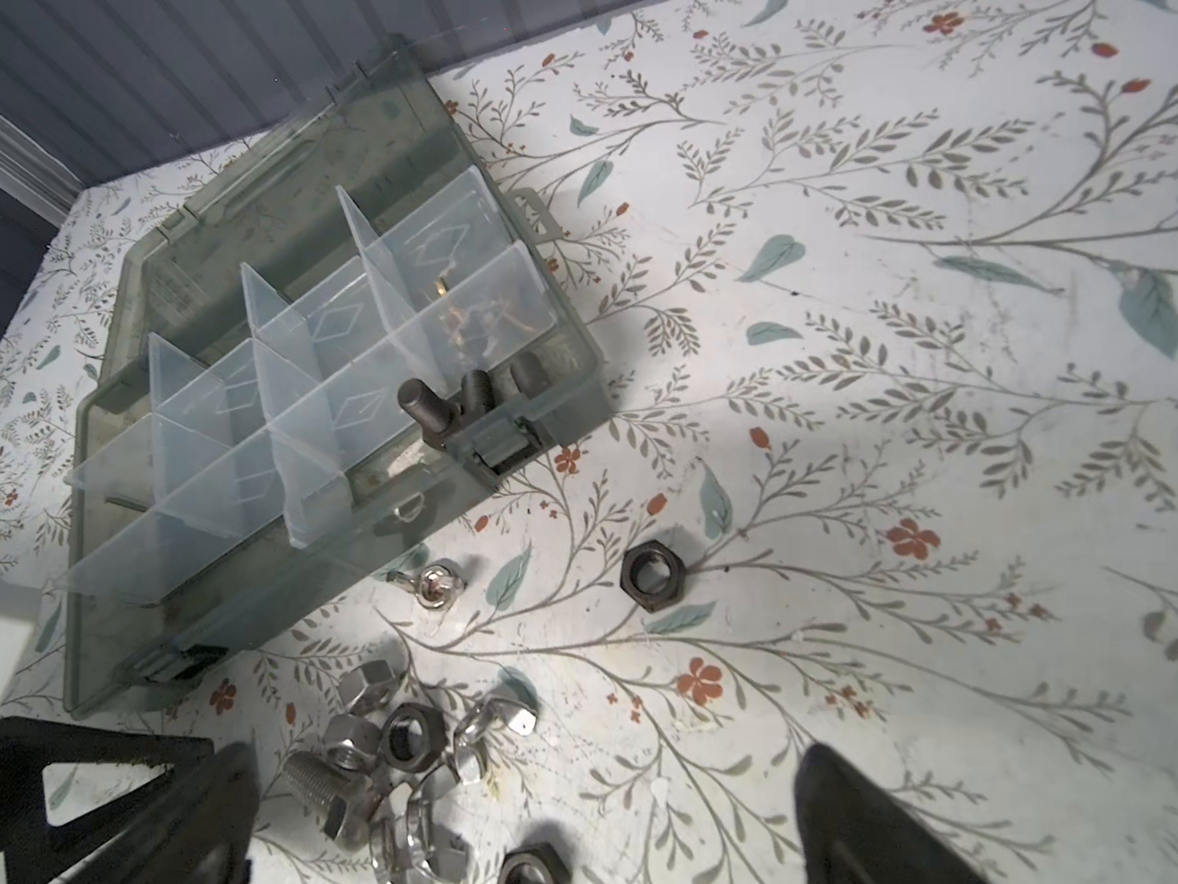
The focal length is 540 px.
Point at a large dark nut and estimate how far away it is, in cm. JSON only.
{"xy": [413, 726], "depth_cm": 24.1}
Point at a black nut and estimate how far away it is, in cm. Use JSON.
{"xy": [649, 562], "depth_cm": 22.7}
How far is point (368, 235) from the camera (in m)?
0.31
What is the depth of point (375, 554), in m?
0.26
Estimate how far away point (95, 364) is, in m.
0.47
